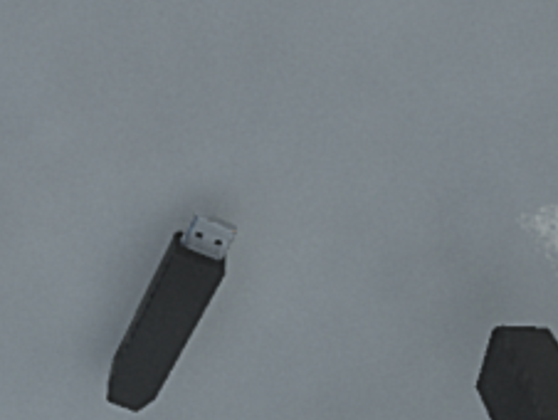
est. distance pixel (x=475, y=176) to the plug near (x=169, y=310) = 5.7 centimetres.
direct distance pixel (x=183, y=179)–pixel (x=509, y=290) = 6.3 centimetres.
real distance pixel (x=171, y=166) to pixel (x=356, y=285) = 4.1 centimetres.
the plug near (x=169, y=310) depth = 13.3 centimetres.
